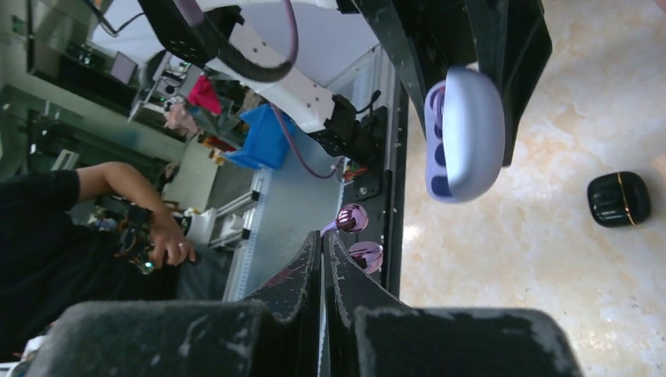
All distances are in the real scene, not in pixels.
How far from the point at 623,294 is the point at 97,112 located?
5.761 meters

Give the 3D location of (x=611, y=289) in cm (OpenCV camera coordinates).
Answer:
(25.5, 9.0, 30.8)

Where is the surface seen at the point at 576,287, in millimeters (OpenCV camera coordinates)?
(239, 95, 329)

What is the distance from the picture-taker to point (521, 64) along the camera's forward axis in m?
0.185

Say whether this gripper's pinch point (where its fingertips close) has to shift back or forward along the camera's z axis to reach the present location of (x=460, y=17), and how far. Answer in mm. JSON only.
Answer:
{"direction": "forward", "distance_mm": 43}

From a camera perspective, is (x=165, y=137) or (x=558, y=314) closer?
(x=558, y=314)

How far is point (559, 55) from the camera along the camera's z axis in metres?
0.433

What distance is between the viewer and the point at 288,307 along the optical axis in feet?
0.230

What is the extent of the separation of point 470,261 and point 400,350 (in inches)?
17.11

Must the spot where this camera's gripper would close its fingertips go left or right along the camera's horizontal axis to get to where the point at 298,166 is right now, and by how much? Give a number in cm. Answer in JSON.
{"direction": "left", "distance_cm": 8.9}

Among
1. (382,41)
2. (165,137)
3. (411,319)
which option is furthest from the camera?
(165,137)

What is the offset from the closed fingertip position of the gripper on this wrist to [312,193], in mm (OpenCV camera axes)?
(-43, -14, 633)

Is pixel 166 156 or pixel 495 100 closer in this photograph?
pixel 495 100

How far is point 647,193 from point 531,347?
37.7 centimetres

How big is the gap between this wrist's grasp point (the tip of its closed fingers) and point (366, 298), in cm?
7.3

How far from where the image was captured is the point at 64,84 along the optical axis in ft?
14.382

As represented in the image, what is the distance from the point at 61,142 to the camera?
4.604m

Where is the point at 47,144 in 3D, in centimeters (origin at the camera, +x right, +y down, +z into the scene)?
(-386.0, -62.2, 453.1)

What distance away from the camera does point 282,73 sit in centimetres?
47.7

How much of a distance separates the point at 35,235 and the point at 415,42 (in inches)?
39.54

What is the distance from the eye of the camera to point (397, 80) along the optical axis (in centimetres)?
70.1

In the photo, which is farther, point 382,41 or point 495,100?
point 382,41

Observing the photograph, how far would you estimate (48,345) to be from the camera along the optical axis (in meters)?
0.031

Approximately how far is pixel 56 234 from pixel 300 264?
100.8cm

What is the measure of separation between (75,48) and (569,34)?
5527 millimetres

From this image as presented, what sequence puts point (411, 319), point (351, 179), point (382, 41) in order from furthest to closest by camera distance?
1. point (351, 179)
2. point (382, 41)
3. point (411, 319)

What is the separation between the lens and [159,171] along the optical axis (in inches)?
206.30
